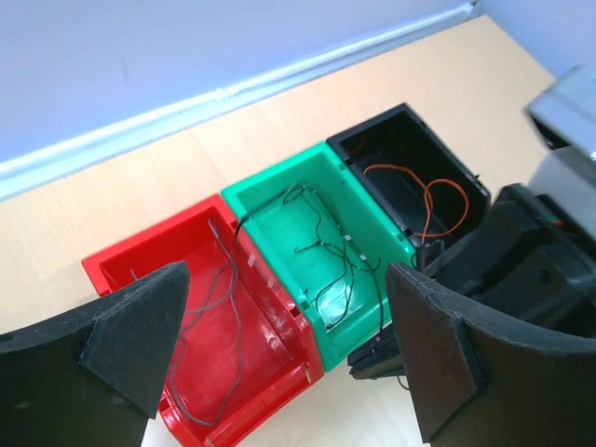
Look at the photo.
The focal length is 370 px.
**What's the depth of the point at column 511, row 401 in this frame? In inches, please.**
2.5

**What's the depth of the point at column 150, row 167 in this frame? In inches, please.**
15.9

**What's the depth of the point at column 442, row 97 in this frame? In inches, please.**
21.6

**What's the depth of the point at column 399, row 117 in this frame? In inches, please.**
16.5

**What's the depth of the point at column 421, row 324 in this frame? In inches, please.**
4.4

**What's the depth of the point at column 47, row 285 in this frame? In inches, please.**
13.1

